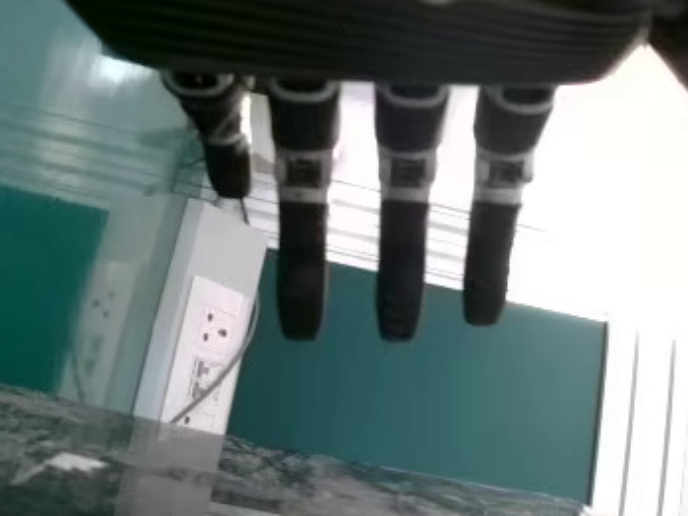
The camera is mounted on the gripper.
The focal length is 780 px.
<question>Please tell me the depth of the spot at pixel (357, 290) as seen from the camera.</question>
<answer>0.905 m</answer>
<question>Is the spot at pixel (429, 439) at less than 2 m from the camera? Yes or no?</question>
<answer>Yes</answer>
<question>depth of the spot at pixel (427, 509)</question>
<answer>0.248 m</answer>
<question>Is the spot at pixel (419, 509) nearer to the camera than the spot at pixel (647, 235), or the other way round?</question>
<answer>The spot at pixel (419, 509)</answer>
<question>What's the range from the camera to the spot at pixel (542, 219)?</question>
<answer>0.988 m</answer>
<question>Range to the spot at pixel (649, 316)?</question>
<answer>0.976 m</answer>
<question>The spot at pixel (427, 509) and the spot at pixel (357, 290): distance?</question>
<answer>0.659 m</answer>
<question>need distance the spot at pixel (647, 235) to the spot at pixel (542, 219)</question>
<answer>0.161 m</answer>
